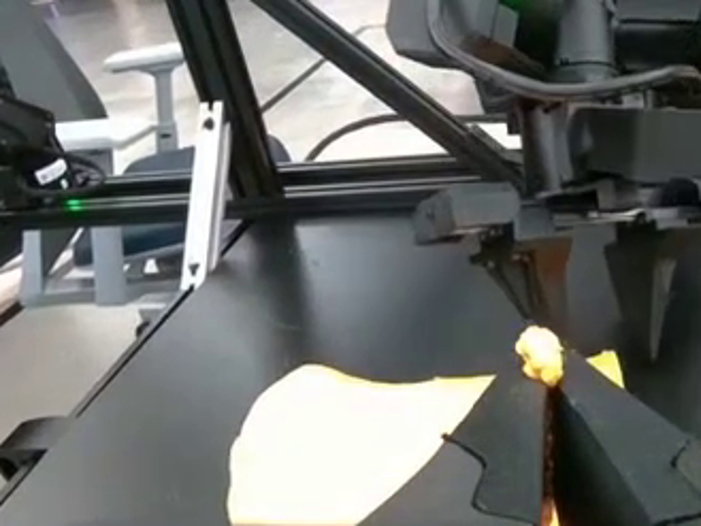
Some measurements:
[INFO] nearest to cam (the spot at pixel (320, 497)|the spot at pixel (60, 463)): the spot at pixel (320, 497)
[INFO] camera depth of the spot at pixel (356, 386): 39.2 centimetres
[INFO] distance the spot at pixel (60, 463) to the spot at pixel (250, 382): 10.5 centimetres
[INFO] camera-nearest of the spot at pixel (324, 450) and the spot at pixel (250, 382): the spot at pixel (324, 450)
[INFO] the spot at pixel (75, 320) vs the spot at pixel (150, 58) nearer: the spot at pixel (150, 58)
